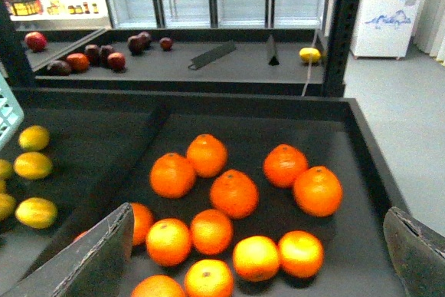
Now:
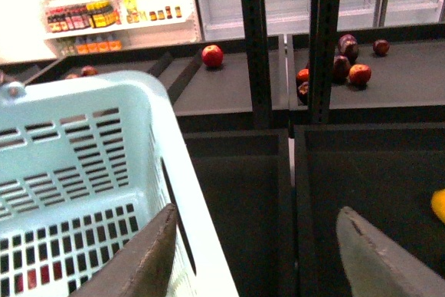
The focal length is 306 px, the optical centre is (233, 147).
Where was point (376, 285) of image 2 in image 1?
on the gripper
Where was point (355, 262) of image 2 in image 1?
on the gripper
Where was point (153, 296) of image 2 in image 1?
on the gripper
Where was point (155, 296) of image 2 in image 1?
on the gripper
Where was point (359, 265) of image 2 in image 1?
on the gripper
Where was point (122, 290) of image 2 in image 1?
on the gripper
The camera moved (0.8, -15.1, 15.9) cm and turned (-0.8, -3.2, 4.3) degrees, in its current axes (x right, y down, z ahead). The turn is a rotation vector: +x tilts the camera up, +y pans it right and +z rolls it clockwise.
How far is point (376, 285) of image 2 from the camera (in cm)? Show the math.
In image 1: it moves with the camera, so can't triangulate
Depth by eye ≈ 7.8 cm
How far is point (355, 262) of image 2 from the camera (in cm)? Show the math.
In image 1: it moves with the camera, so can't triangulate
Depth by eye ≈ 8.7 cm
